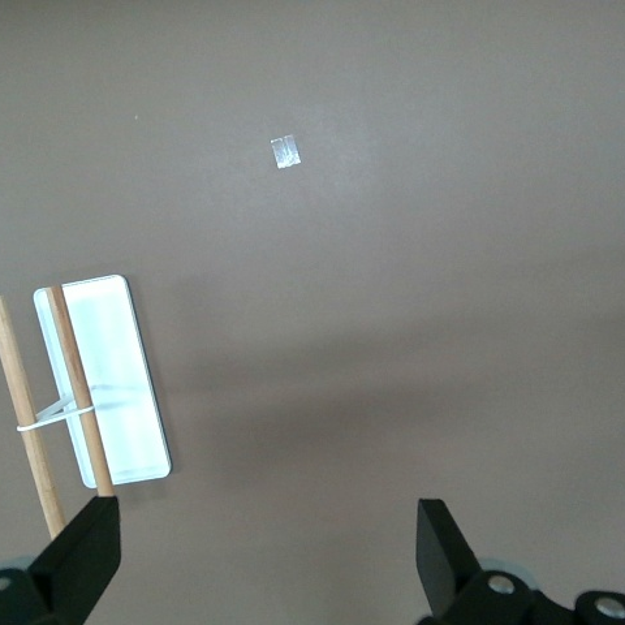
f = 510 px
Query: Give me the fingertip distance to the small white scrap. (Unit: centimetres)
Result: 43.8 cm
